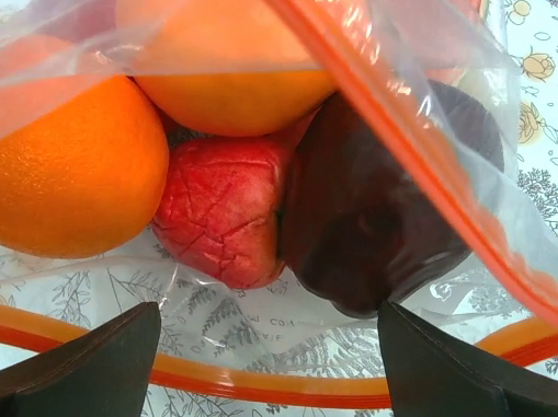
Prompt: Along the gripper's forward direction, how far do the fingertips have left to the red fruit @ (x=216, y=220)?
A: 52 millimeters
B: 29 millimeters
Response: B: 29 millimeters

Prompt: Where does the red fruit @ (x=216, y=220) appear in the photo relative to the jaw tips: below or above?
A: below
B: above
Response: B: above

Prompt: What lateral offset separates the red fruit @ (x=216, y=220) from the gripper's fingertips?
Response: 18 millimeters left

